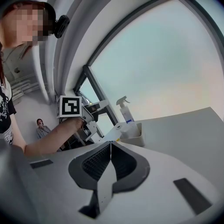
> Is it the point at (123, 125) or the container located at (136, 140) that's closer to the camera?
container located at (136, 140)
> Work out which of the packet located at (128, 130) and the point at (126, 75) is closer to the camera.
packet located at (128, 130)
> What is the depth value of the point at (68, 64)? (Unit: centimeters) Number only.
78.6
